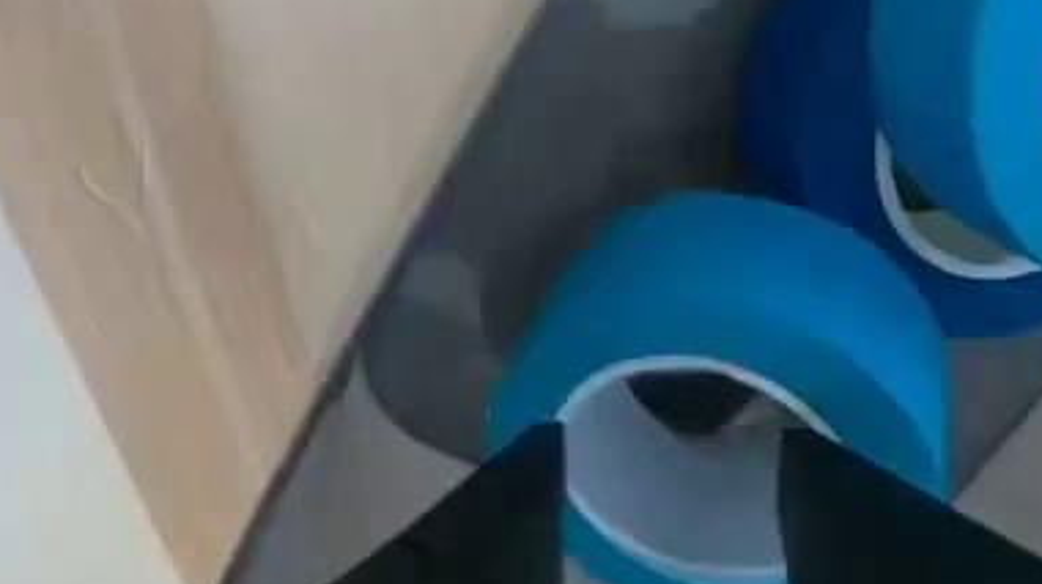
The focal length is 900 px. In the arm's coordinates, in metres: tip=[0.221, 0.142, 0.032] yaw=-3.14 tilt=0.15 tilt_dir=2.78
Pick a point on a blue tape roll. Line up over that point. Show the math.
Blue tape roll: pixel (813, 152)
Where the gripper would land: (617, 312)
Gap right in the image ≈ 0.023 m
Gap up in the image ≈ 0.032 m
Image right, in the arm's axes = (cos(yaw), sin(yaw)) = (cos(-3.14), sin(-3.14)) = (-1.000, -0.002)
Image up, in the arm's axes = (-sin(yaw), cos(yaw)) = (0.002, -1.000)
Move = gap right × image right + gap up × image up = 0.023 × (-1.000, -0.002) + 0.032 × (0.002, -1.000) = (-0.023, -0.032) m
Goal = tip + move = (0.221, 0.142) + (-0.023, -0.032) = (0.198, 0.110) m
Distance to move = √((-0.023)² + (-0.032)²) = 0.039 m
Lined up to begin with (within 0.02 m)? 0.039 ≥ 0.02, so no
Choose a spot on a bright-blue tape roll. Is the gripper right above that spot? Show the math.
Bright-blue tape roll: pixel (719, 286)
Where the gripper would land: (617, 312)
Gap right in the image ≈ 0.005 m
Gap up in the image ≈ 0.021 m
Image right, in the arm's axes = (cos(yaw), sin(yaw)) = (cos(-3.14), sin(-3.14)) = (-1.000, -0.002)
Image up, in the arm's axes = (-sin(yaw), cos(yaw)) = (0.002, -1.000)
Move = gap right × image right + gap up × image up = 0.005 × (-1.000, -0.002) + 0.021 × (0.002, -1.000) = (-0.005, -0.021) m
Goal = tip + move = (0.221, 0.142) + (-0.005, -0.021) = (0.216, 0.121) m
Distance to move = √((-0.005)² + (-0.021)²) = 0.022 m
Lined up (within 0.02 m)? 0.022 ≥ 0.02, so no
